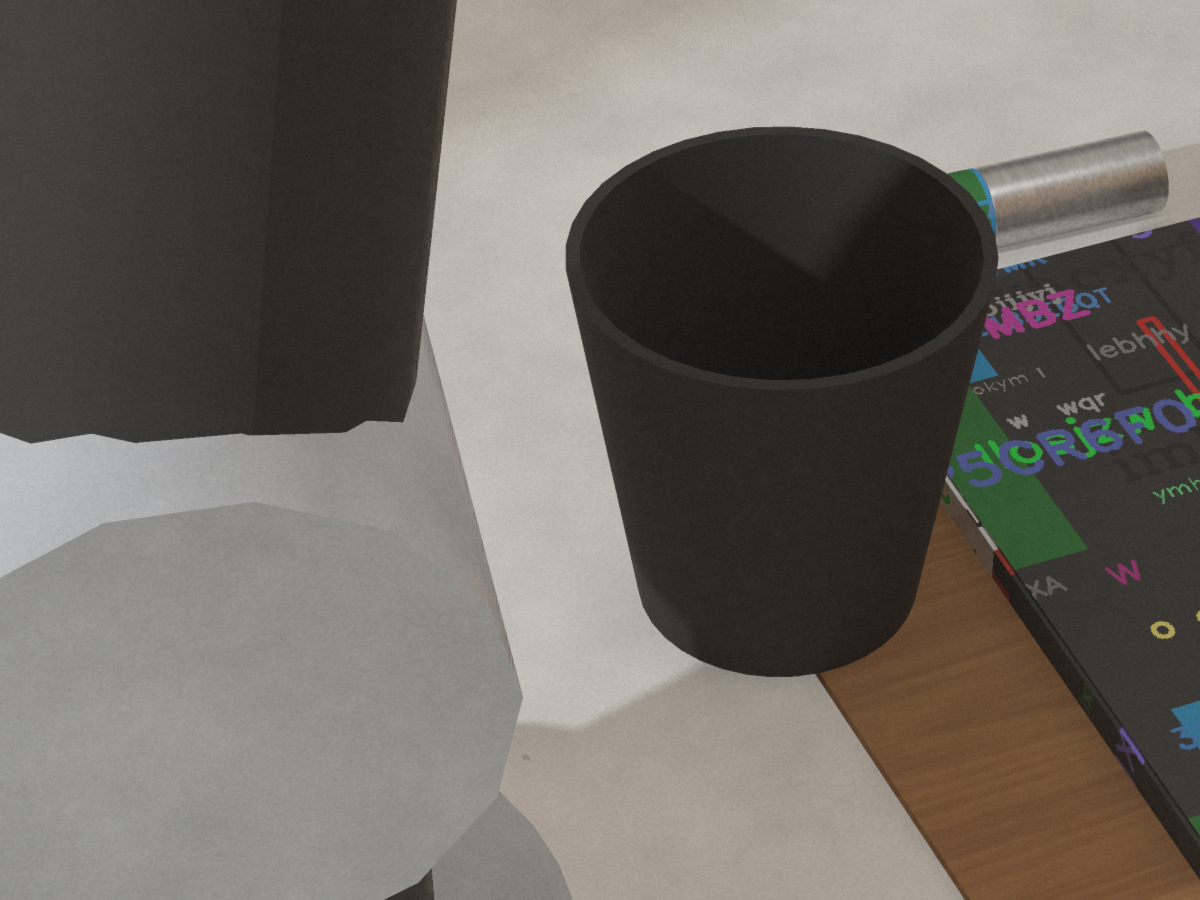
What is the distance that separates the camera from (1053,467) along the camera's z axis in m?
0.76

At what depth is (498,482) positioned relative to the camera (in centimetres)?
78.3

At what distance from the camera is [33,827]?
526 mm

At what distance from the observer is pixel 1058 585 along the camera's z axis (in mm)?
735

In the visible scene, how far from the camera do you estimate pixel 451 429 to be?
57.1cm

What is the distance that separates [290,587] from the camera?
1.654 ft

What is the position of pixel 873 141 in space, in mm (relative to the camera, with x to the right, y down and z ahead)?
(58, -66, 721)

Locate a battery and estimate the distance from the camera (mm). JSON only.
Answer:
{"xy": [1070, 187], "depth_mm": 835}

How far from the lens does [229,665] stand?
0.51 metres

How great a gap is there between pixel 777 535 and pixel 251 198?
0.24 metres

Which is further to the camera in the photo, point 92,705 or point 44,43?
point 92,705

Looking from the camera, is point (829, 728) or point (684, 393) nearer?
point (684, 393)

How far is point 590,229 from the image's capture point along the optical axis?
704 millimetres

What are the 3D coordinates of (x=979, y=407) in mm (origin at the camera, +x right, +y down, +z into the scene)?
(88, -10, 781)

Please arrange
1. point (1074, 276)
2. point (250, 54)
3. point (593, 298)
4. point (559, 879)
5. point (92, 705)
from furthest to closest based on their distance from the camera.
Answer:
1. point (1074, 276)
2. point (593, 298)
3. point (559, 879)
4. point (92, 705)
5. point (250, 54)

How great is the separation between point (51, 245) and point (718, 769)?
267mm

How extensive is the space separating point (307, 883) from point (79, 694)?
0.06 metres

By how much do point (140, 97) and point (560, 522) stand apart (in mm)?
319
